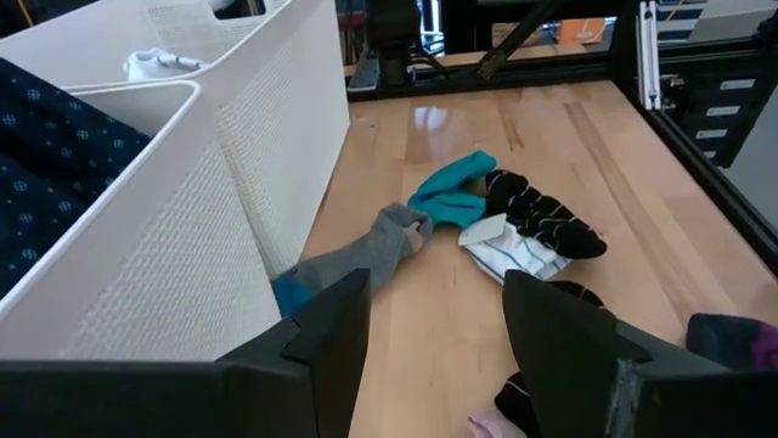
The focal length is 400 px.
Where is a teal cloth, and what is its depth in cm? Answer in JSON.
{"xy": [441, 198], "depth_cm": 46.7}
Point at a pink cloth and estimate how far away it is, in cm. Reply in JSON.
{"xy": [488, 420], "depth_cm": 27.6}
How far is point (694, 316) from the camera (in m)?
0.30
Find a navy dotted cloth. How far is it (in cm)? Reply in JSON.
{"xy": [68, 147], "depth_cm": 25.9}
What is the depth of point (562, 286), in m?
0.35
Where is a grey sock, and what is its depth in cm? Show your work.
Pixel: (401, 230)
Opposite edges: (313, 294), (428, 219)
Apparent size = √((428 − 313)² + (294 − 219)²) = 137 px
Actual size ≈ 14.4 cm
Depth = focal length × actual size ÷ apparent size = 400 × 14.4 ÷ 137 = 42.0 cm
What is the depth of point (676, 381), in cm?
4.7
